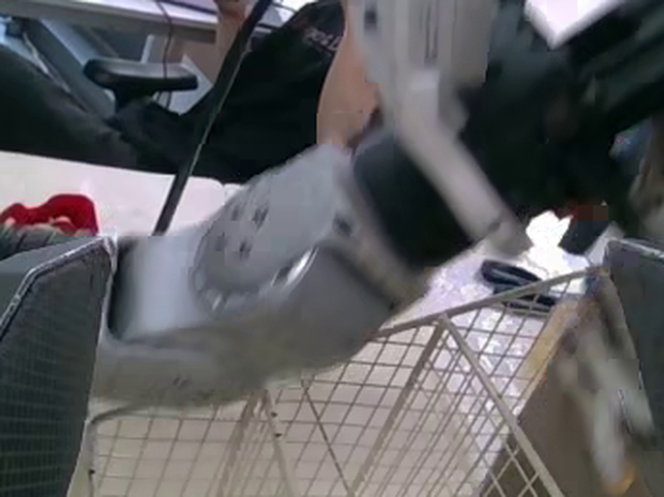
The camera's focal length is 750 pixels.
Query: Please report the distance between the lens and the spot at (141, 334). Answer in a sentence.
Result: It's 9.5 inches away.
Query: Say which is nearer to the lens: the spot at (267, 250) or the spot at (87, 177). Answer in a sentence.
Result: The spot at (267, 250) is closer.
Query: Which lies at a shorter distance from the camera: the spot at (231, 444) or the spot at (371, 210)? Tell me briefly.
Result: Looks like the spot at (371, 210).
Query: If I'm looking through this camera, how far away is the spot at (377, 252)? Tell me briefly.
Result: Depth: 8.7 inches.
Query: How far apart are the spot at (323, 244) and the spot at (267, 250) in real space, point to point? Tell me briefly.
Result: Close to 0.8 inches.
